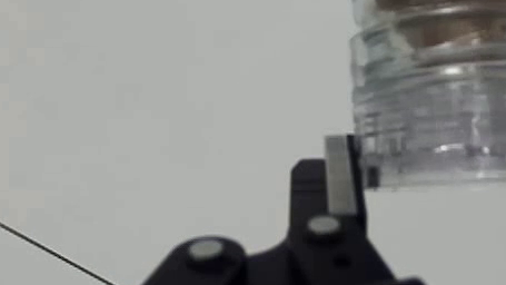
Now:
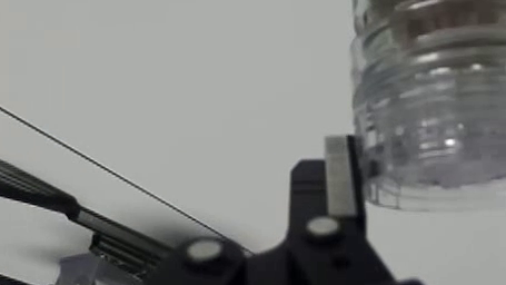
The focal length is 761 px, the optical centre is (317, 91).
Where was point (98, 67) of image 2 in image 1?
[122, 167]
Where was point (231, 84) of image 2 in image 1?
[270, 169]
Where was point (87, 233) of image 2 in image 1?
out of view
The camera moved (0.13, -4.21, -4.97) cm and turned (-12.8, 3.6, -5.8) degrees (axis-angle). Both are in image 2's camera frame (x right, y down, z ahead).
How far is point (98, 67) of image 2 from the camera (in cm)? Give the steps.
In image 1: (122, 167)
Lens distortion: small
With the camera's turn undone = (122, 167) rotated by (12.8, -3.6, 5.8) degrees = (71, -27)
Disparity in y = -27 - 67 = -94 px
Pixels from centre = -27 - 91 = -118 px
Depth = (focal length · move down - pixels from centre · move ahead) / disparity = (761 · (-4.21) - (-118) · (-4.97)) / (-94) = (-3203.81 - 586.46) / (-94) = -3790.27 / (-94) = 40.3 cm
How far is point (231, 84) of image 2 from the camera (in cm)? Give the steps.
In image 1: (270, 169)
Lens distortion: small
With the camera's turn undone = (270, 169) rotated by (12.8, -3.6, 5.8) degrees = (222, -9)
Disparity in y = -9 - 84 = -93 px
Pixels from centre = -9 - 91 = -100 px
Depth = (focal length · move down - pixels from centre · move ahead) / disparity = (761 · (-4.21) - (-100) · (-4.97)) / (-93) = (-3203.81 - 497) / (-93) = -3700.81 / (-93) = 39.8 cm
